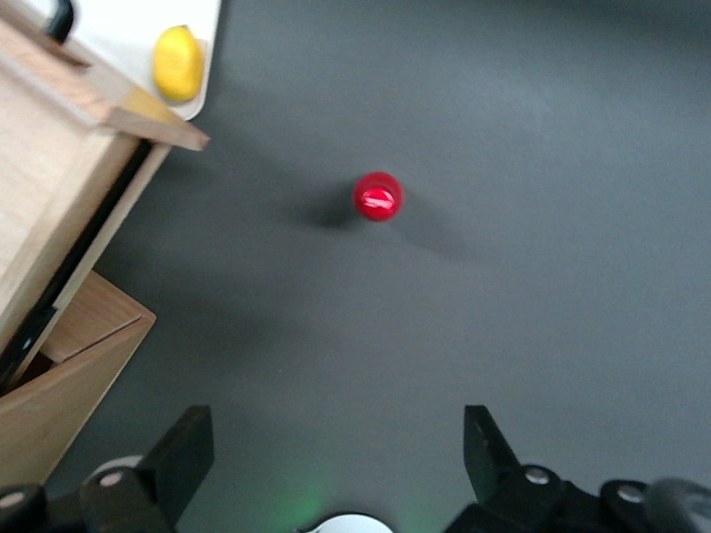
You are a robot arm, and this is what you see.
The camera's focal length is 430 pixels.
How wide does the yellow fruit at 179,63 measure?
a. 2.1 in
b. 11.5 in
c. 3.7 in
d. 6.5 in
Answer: a. 2.1 in
